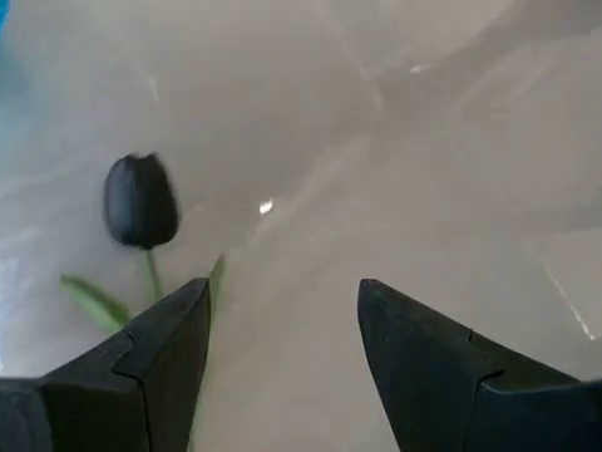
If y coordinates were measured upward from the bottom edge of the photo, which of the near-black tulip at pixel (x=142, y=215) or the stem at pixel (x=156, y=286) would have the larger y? the near-black tulip
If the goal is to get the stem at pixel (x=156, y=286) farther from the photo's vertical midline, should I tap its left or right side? right
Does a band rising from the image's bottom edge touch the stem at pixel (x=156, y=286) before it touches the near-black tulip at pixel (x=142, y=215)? yes
